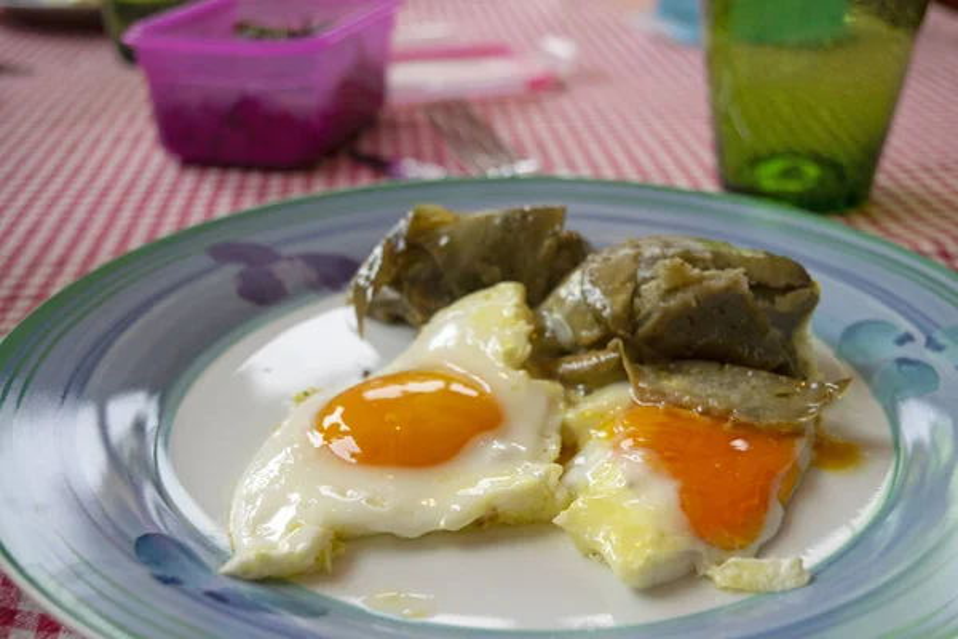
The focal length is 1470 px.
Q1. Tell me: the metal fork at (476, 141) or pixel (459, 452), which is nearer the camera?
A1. Pixel (459, 452)

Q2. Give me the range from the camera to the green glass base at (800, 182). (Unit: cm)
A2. 54.3 centimetres

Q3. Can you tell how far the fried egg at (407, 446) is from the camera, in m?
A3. 0.368 metres

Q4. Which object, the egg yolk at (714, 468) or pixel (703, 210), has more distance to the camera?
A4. Pixel (703, 210)

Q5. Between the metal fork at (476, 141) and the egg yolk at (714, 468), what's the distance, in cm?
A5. 29.0 centimetres

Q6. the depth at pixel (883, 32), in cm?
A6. 49.9 centimetres

